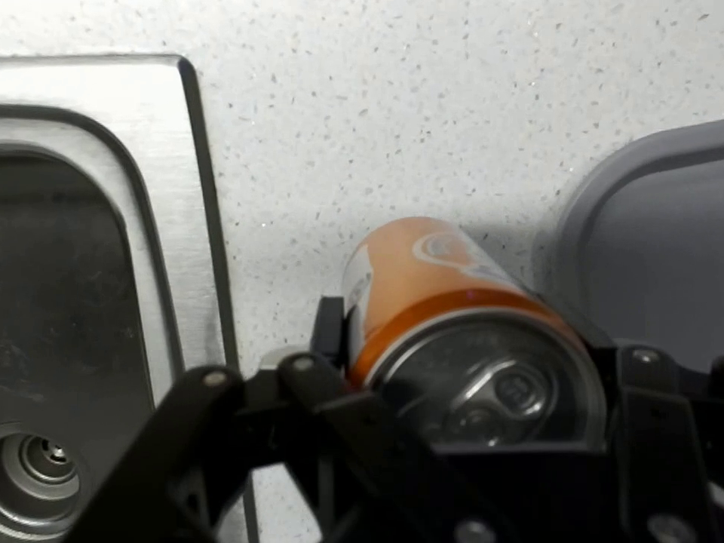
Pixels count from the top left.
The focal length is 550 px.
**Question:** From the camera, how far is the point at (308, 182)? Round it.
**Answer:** 27 centimeters

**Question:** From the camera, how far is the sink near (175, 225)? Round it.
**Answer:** 27 centimeters

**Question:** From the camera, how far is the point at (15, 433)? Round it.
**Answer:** 46 centimeters

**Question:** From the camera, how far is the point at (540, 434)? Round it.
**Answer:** 14 centimeters

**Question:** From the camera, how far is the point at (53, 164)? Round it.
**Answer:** 27 centimeters

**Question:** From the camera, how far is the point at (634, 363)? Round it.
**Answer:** 12 centimeters

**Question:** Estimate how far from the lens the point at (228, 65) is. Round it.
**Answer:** 25 centimeters

